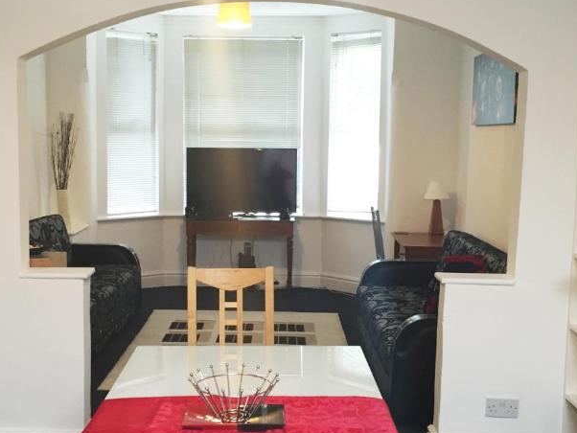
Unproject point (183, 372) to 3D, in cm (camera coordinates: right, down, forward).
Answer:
(-35, 51, 265)

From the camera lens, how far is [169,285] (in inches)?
314

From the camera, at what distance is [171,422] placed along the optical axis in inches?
85.2

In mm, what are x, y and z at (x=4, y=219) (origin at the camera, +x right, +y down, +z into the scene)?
(-1250, 15, 3533)

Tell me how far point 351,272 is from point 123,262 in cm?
234

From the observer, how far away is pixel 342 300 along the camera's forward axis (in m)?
7.43

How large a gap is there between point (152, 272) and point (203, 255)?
20.8 inches

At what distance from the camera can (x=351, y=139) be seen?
25.5 feet

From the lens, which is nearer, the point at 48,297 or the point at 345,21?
the point at 48,297

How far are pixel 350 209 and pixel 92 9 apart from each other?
470 cm

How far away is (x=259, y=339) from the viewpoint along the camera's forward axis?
584cm

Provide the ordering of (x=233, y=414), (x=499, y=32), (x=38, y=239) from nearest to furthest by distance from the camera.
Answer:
(x=233, y=414) < (x=499, y=32) < (x=38, y=239)

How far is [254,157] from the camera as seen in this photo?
25.3 ft

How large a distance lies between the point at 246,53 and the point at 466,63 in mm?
2241

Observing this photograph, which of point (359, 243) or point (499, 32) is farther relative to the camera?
point (359, 243)

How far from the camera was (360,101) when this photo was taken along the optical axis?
7.66 meters

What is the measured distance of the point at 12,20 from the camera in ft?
11.3

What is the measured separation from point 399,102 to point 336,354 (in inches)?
172

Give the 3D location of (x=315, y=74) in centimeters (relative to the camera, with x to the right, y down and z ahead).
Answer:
(26, -137, 789)

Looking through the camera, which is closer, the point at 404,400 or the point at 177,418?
the point at 177,418

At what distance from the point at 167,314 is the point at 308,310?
3.94ft

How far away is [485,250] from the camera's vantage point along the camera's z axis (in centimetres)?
514

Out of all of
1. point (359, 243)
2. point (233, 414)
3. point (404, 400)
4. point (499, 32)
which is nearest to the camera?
point (233, 414)
